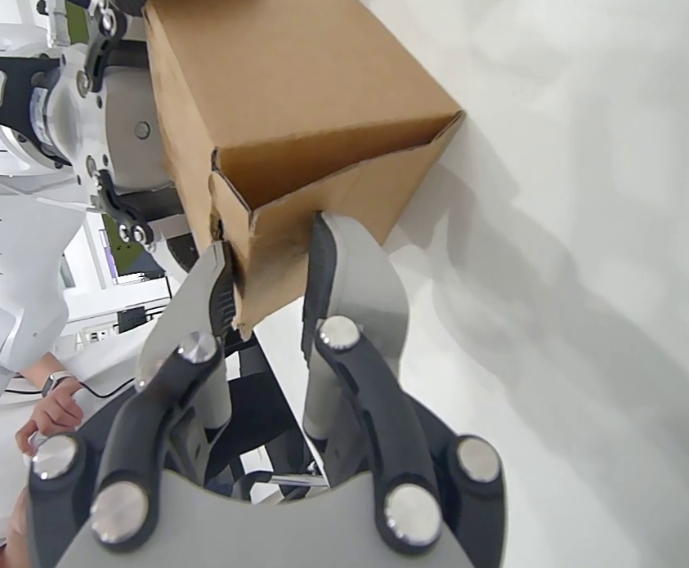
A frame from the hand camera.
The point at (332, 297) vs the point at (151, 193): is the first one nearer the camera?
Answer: yes
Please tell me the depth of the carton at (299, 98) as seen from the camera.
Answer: 10.1cm
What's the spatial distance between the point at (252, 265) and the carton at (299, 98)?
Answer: 5.0cm
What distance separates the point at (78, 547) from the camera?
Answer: 5.1cm
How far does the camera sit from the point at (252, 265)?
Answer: 11.5cm
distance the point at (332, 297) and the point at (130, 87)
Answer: 12.5cm
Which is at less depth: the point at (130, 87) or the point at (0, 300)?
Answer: the point at (130, 87)
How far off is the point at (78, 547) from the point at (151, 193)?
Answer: 15.3cm
